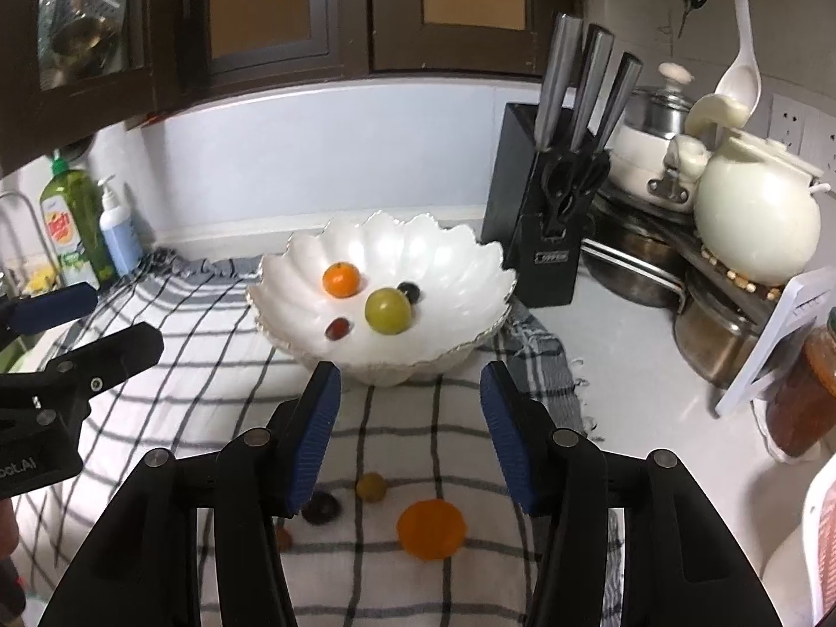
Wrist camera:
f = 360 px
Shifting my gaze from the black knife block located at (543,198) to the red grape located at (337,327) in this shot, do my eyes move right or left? left
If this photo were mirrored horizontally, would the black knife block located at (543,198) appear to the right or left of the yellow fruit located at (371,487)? left
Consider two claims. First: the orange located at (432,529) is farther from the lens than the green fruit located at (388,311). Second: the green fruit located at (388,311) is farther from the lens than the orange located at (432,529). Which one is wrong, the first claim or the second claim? the first claim
